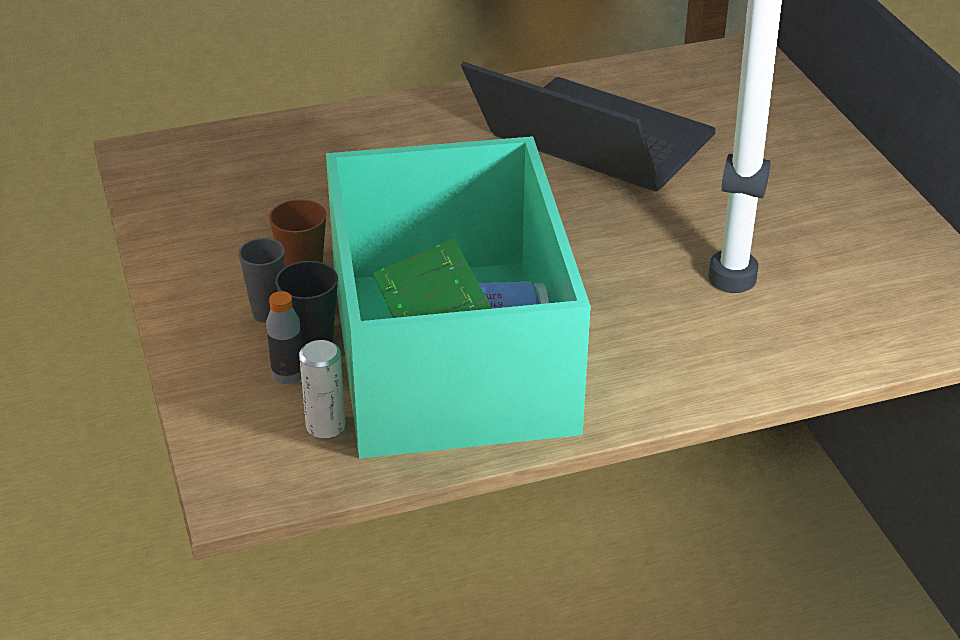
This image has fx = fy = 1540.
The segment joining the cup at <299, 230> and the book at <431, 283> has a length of 0.36 m.
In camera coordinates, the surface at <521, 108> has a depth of 2.49 m.
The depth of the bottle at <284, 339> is 2.09 m.
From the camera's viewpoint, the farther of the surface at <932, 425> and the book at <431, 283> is the surface at <932, 425>.
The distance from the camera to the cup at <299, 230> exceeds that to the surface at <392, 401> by 0.36 m.
